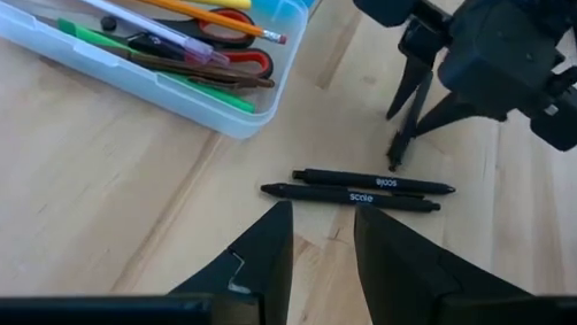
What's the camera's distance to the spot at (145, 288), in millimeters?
Around 207mm

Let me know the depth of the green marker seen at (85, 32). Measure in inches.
Around 9.0in

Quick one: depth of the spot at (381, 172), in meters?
Around 0.298m

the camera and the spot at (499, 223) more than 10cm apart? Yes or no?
Yes

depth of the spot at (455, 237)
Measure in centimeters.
Around 29.5cm

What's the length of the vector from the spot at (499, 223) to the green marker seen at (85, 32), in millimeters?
Around 348mm

